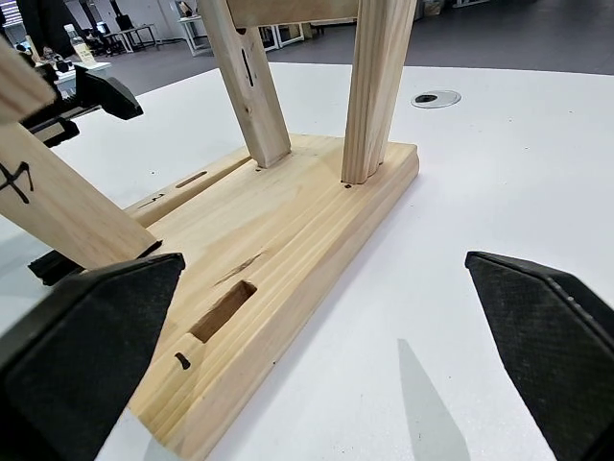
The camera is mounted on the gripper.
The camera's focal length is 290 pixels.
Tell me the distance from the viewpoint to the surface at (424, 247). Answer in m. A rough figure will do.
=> 0.20m.
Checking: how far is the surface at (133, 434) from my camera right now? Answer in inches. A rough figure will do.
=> 5in.
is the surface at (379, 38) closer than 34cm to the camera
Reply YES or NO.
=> YES.
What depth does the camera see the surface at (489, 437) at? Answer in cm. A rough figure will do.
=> 12cm.
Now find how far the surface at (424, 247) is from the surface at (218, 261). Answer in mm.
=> 135mm.
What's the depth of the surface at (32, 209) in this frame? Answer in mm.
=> 147mm.
